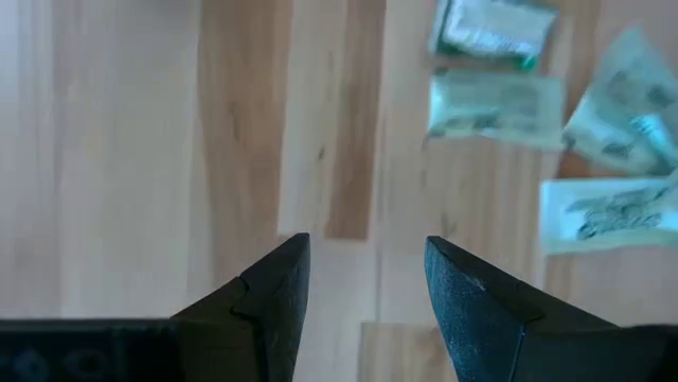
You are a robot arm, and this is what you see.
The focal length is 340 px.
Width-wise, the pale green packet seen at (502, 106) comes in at three centimetres.
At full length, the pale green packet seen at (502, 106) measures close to six centimetres.
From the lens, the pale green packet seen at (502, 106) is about sixteen centimetres away.
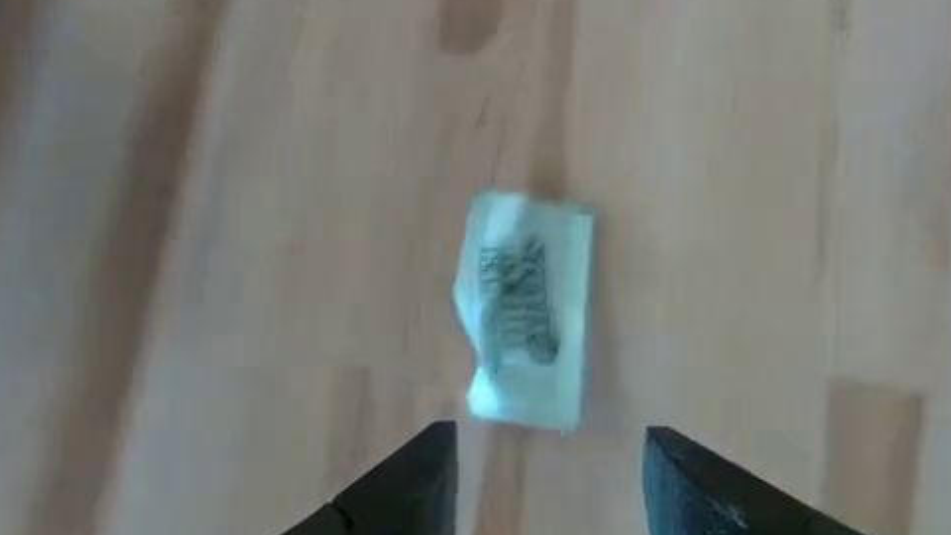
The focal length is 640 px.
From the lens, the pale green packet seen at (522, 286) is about seventeen centimetres away.
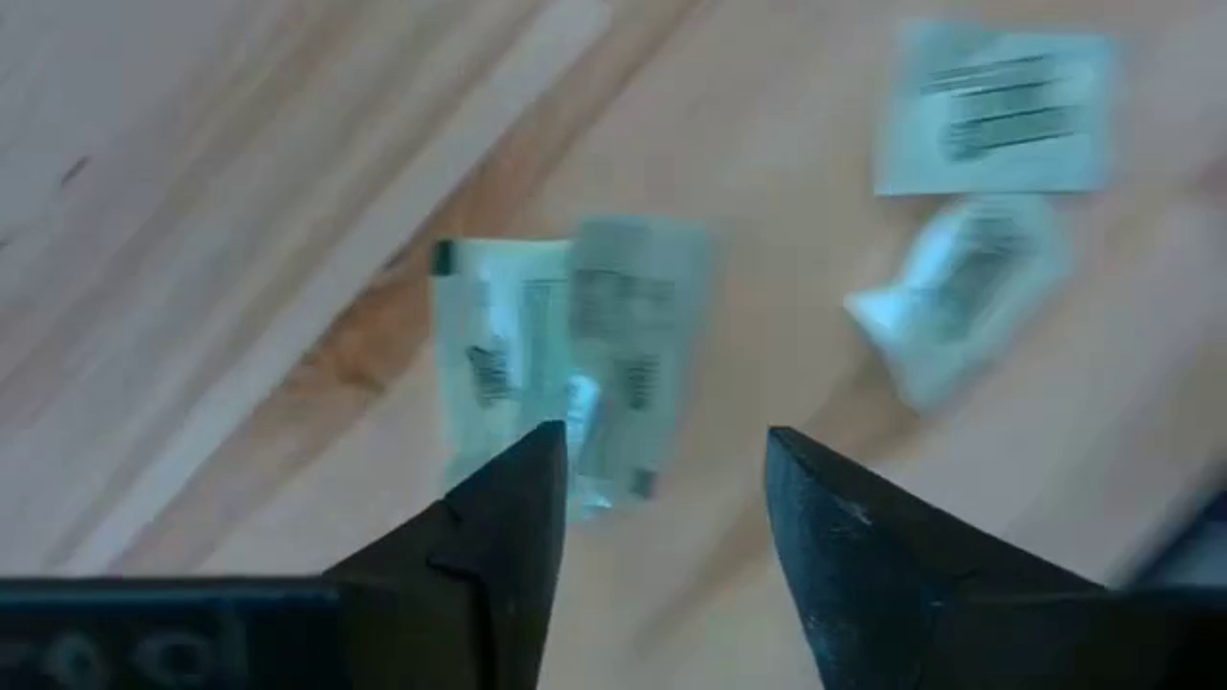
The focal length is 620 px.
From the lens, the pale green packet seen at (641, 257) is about thirteen centimetres away.
